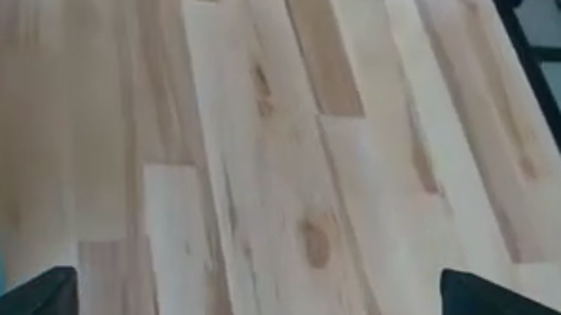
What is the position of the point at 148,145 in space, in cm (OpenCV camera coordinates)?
(-8.5, -0.8, 38.7)

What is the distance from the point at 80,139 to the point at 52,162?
0.024m

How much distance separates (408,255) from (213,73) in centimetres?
18.5

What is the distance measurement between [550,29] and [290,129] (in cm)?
211.8

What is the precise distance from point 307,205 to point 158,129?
0.111 meters

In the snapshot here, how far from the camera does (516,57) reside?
1.925ft

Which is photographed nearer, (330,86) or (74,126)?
(74,126)

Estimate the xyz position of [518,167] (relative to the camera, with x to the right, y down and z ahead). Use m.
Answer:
(0.188, 0.009, 0.514)

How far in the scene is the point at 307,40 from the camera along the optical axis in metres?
0.494

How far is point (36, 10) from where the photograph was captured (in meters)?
0.406

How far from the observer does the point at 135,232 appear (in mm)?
354

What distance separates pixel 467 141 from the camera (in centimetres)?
50.6

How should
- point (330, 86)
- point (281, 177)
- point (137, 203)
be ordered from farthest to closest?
point (330, 86) > point (281, 177) > point (137, 203)

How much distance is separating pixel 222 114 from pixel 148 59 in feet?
0.210

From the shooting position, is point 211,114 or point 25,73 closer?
point 25,73

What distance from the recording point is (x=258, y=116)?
435 millimetres

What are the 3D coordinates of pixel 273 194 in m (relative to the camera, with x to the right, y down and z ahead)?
(-0.006, 0.025, 0.407)

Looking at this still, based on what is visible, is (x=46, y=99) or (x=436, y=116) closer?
(x=46, y=99)

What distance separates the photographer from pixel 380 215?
0.434m

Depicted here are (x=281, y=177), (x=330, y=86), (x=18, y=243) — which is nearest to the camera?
(x=18, y=243)

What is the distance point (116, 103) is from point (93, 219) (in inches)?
3.34

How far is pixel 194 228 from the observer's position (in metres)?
0.371

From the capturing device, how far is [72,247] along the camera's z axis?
33.4 centimetres
